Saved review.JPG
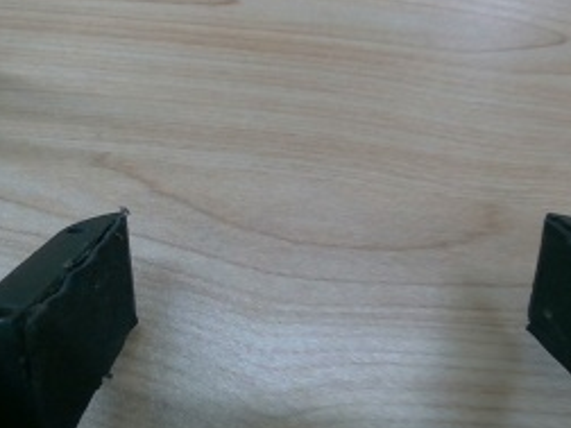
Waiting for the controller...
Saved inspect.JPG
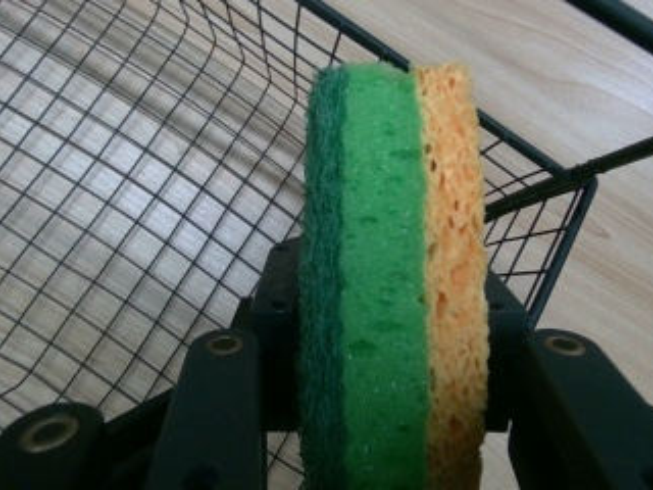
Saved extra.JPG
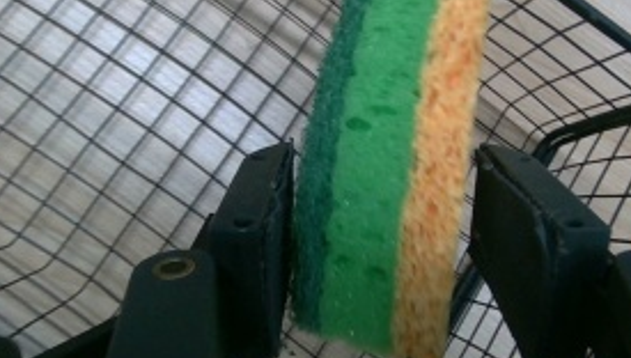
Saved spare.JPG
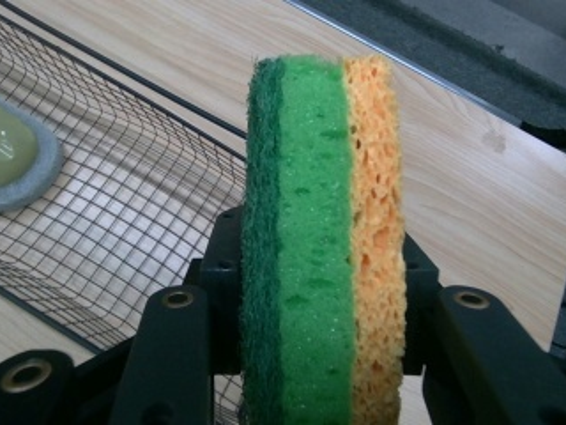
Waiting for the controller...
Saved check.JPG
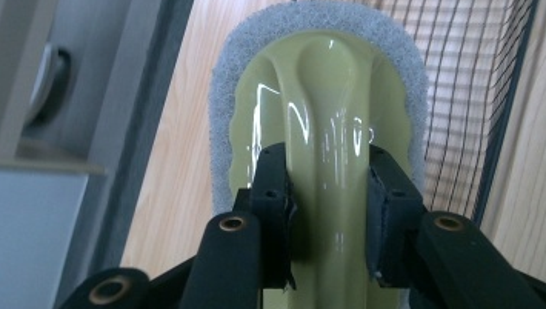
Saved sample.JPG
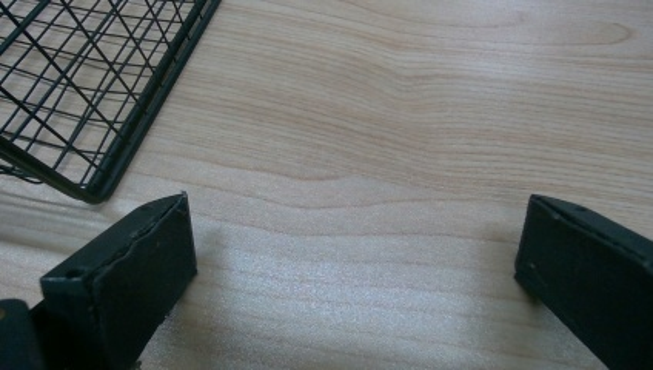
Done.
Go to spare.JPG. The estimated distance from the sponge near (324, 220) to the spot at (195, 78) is 33.5 centimeters.
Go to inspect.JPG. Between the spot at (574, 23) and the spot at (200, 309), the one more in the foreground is the spot at (200, 309).
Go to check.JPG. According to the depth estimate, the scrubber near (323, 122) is 8.7 centimeters from the camera.
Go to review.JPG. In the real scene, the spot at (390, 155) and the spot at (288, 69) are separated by 3.7 centimeters, point to point.
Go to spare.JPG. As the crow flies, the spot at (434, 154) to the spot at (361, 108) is 33.3 centimeters.
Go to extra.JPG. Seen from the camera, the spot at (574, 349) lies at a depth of 7.1 centimeters.
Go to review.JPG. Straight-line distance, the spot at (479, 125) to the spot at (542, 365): 6.1 centimeters.
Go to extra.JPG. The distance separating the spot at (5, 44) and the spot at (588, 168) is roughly 21.6 centimeters.
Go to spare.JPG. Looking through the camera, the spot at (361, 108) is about 6.6 centimeters away.
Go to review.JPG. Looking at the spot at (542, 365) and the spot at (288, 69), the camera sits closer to the spot at (542, 365).
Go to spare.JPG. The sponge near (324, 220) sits 6.3 centimeters from the camera.
